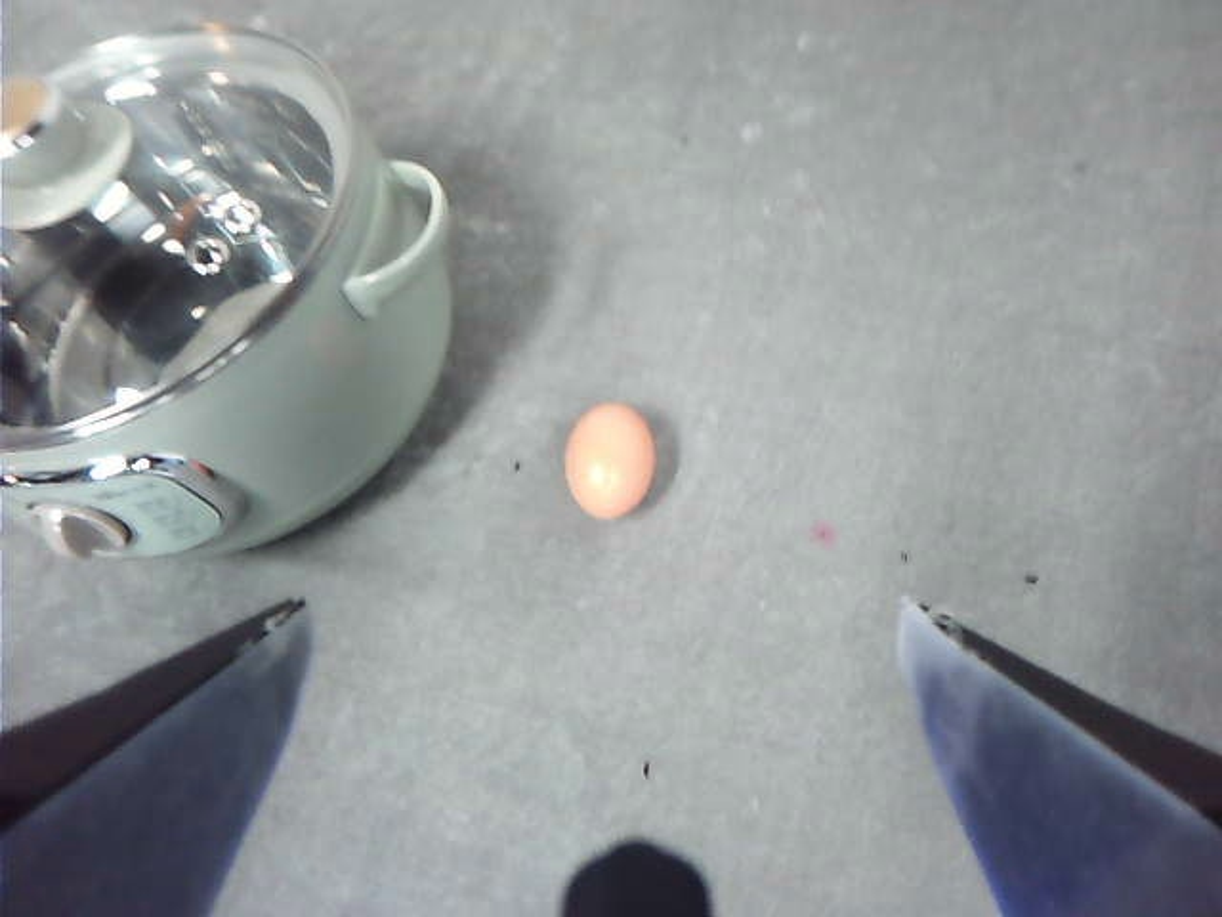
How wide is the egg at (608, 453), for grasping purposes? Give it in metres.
~0.042 m.
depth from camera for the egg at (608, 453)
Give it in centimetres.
~39.4 cm.
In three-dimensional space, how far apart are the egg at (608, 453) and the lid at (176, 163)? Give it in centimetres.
~26.0 cm.
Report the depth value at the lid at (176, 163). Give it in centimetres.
~42.9 cm.
